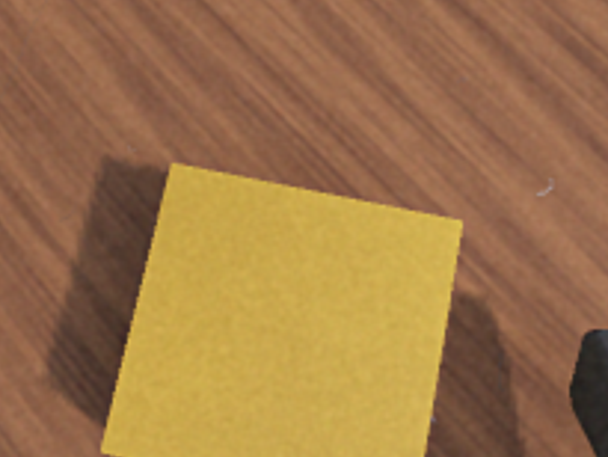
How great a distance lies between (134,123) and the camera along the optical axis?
160 mm

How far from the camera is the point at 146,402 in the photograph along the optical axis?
0.386ft

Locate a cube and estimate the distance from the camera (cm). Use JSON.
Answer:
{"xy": [289, 345], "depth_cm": 11.9}

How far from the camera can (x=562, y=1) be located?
163 millimetres

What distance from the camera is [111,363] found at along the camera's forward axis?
0.498ft
